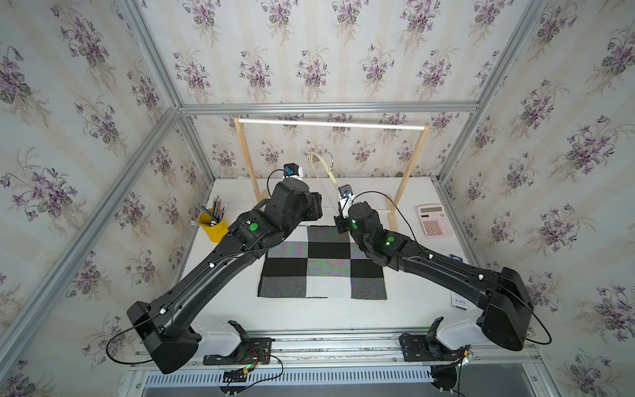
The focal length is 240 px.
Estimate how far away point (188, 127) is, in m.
1.010
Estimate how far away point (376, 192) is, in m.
0.661
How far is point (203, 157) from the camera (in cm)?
114.1
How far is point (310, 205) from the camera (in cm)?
59.3
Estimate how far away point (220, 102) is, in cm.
98.0
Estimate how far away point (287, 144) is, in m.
1.137
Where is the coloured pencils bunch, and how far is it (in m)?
(215, 217), 0.957 m
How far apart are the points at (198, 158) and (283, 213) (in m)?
0.854
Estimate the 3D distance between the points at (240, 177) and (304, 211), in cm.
78.2
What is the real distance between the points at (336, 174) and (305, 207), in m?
0.703
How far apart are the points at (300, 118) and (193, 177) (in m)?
0.564
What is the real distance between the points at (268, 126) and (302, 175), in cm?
56.1
